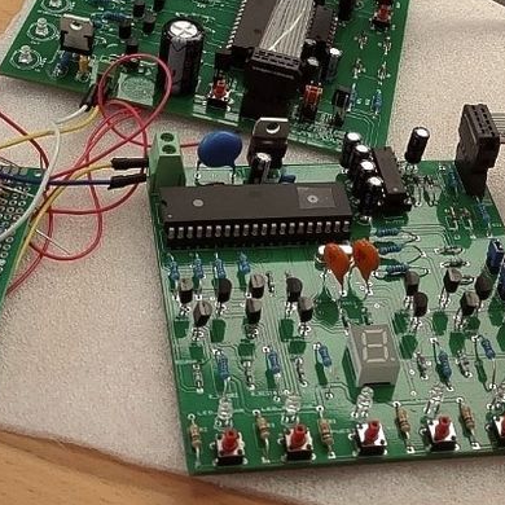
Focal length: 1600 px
Query: Which is further into the scene, the green circuit board at (348, 334) or the second green circuit board at (216, 27)?
Result: second green circuit board
Query: How far away does the black connector socket at (477, 148) sit from the point where this was shot? Give it in mm.
Result: 446
Query: Roughly how long would you say the black connector socket at (477, 148) is? Give it in mm.
Result: 26
